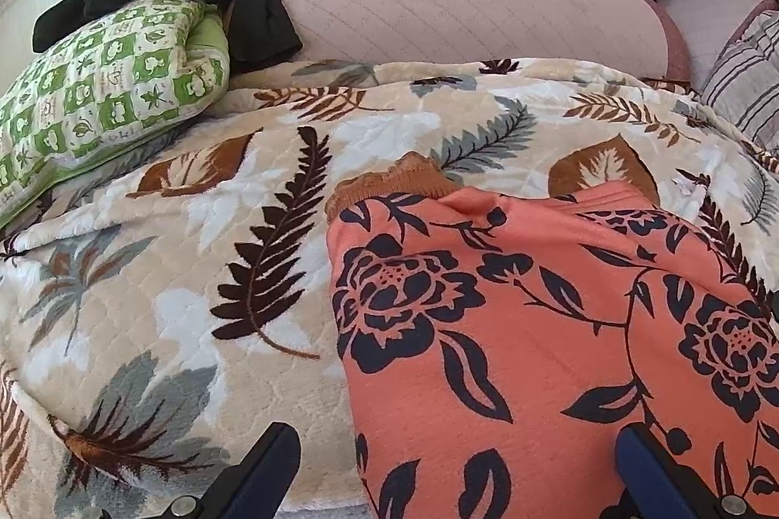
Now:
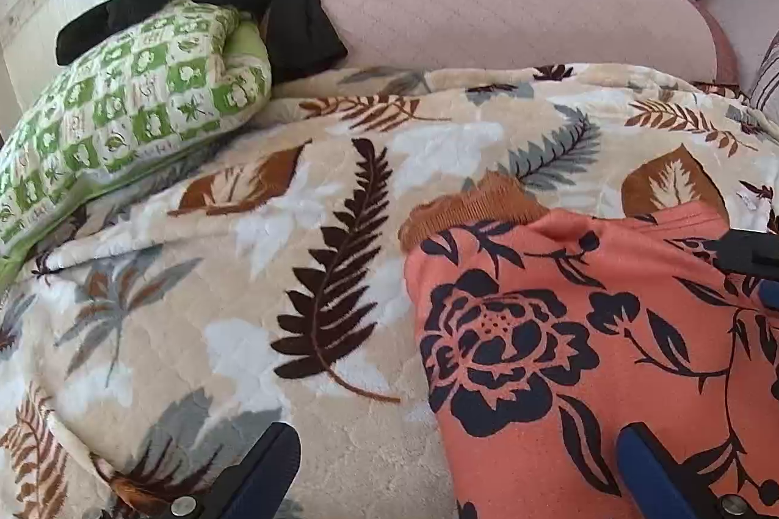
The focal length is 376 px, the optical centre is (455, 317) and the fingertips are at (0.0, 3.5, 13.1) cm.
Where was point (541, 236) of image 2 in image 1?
[449, 209]
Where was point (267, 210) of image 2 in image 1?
[216, 192]
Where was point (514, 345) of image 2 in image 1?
[405, 292]
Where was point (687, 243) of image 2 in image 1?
[598, 213]
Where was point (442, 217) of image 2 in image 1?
[362, 191]
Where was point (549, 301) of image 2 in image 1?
[443, 257]
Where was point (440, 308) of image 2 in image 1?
[349, 267]
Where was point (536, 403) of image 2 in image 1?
[419, 339]
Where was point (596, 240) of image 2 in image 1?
[503, 216]
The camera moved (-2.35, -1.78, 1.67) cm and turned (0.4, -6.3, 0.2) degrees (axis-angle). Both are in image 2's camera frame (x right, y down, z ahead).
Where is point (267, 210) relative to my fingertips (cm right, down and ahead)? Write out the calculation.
In image 1: (216, 192)
Lens distortion: too large to triangulate
Depth ≈ 25.7 cm
Right of the camera ≈ -14.6 cm
Down from the camera ≈ -8.3 cm
From the fingertips = (right, down, depth) − fingertips = (-14.6, -8.3, 25.7) − (0.0, 3.5, 13.1) = (-14.6, -11.8, 12.6) cm
Would closing now pinch that exact spot? no
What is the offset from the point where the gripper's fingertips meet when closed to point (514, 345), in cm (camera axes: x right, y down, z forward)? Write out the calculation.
In image 1: (405, 292)
Lens distortion: small
With the camera's turn undone = (405, 292) rotated by (-0.4, 6.3, -0.2) degrees = (447, 295)
Shift in x = 447 − 514 = -67 px
Pixels from centre = 447 − 455 = -8 px
Depth = (focal length × move right − pixels from centre × move ahead) ÷ shift = (376 × (-2.35) − (-8) × 1.67) ÷ (-67) = (-883.6 − (-13.36)) ÷ (-67) = -870.24 ÷ (-67) = 13.0 cm
Right of the camera = (x − centre x) × depth ÷ focal length = (514 − 455) × 13.0 ÷ 376 = 2.0 cm
Down from the camera = (y − centre y) × depth ÷ focal length = (345 − 317) × 13.0 ÷ 376 = 1.0 cm
From the fingertips = (right, down, depth) − fingertips = (2.0, 1.0, 13.0) − (0.0, 3.5, 13.1) = (2.0, -2.5, -0.1) cm
Would closing now pinch that exact spot? no
